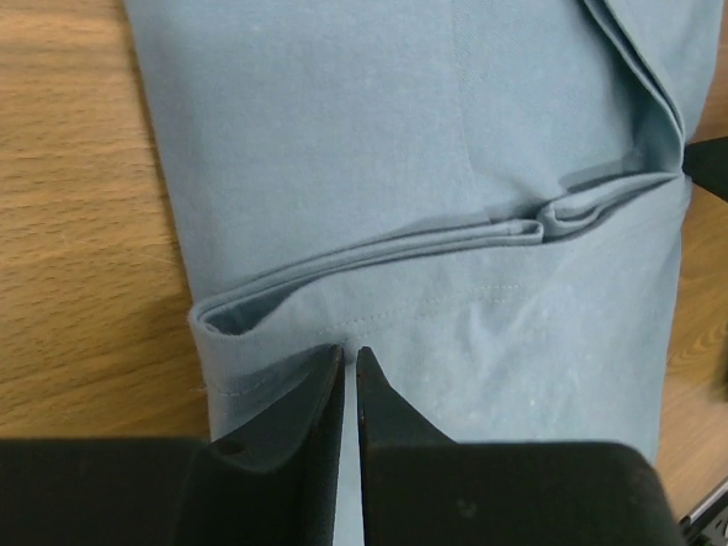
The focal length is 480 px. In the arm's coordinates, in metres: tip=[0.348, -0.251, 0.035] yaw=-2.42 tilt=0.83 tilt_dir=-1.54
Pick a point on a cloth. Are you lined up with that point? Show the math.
Cloth: at (437, 180)
Going straight down, the gripper lands at: (341, 353)
Gap right in the picture ≈ 0.038 m
Gap up in the picture ≈ 0.052 m
Picture right, in the arm's axes = (cos(yaw), sin(yaw)) = (cos(-2.42), sin(-2.42)) = (-0.751, -0.661)
Picture up, in the arm's axes = (-sin(yaw), cos(yaw)) = (0.661, -0.751)
Move = gap right · picture right + gap up · picture up = 0.038 · (-0.751, -0.661) + 0.052 · (0.661, -0.751) = (0.006, -0.064) m
New position = tip + move = (0.348, -0.251) + (0.006, -0.064) = (0.354, -0.315) m
Distance to move = √(0.006² + (-0.064)²) = 0.064 m
Lined up (within 0.02 m)? 0.064 ≥ 0.02, so no
